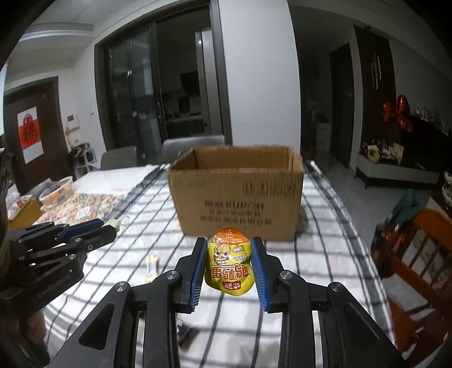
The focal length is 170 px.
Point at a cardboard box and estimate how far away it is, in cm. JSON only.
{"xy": [248, 189], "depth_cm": 27.3}
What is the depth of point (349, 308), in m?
0.052
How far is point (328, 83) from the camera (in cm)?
247.2
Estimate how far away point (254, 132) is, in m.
1.396
